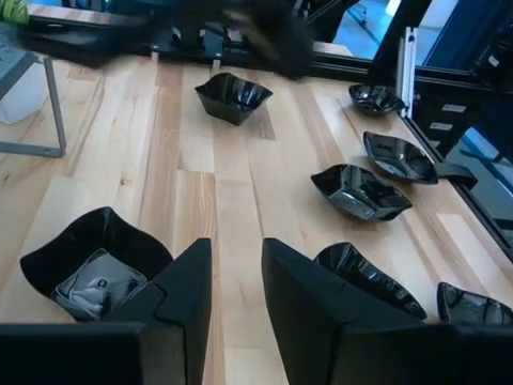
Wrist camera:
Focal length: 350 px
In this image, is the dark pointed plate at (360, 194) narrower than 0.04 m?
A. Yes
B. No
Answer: B
